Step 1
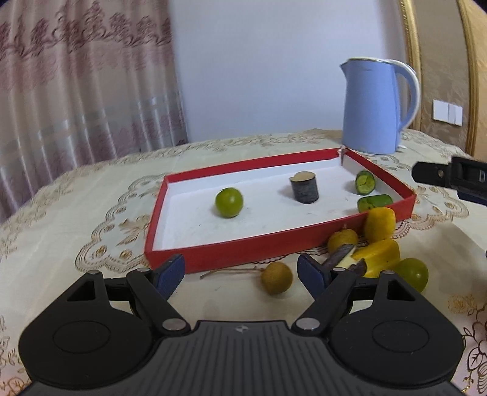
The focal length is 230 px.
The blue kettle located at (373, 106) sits 16.8 inches from the camera.
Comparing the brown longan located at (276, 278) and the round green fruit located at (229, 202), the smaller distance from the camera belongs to the brown longan.
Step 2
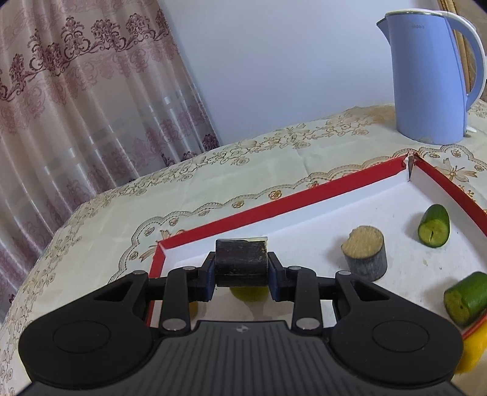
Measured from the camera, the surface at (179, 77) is 42.6 inches away.
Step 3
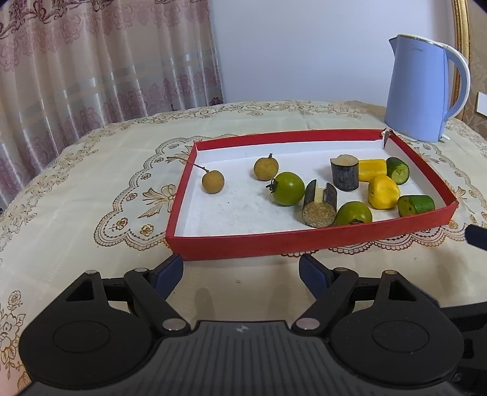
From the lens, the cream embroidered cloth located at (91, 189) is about 13.0 inches away.
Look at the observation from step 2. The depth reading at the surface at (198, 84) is 44.2 inches.
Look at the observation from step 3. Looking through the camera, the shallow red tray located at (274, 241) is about 7.2 inches away.
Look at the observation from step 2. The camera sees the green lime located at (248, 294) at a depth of 7.5 inches.
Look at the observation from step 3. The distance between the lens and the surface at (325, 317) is 2.4 inches.
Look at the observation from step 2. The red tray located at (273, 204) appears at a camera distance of 9.3 inches.
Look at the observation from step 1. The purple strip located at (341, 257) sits 6.4 inches from the camera.
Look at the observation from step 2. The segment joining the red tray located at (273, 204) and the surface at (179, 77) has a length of 45.4 inches.
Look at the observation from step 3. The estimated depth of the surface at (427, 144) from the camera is 13.9 inches.
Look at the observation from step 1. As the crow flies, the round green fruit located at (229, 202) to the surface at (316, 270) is 7.0 inches.
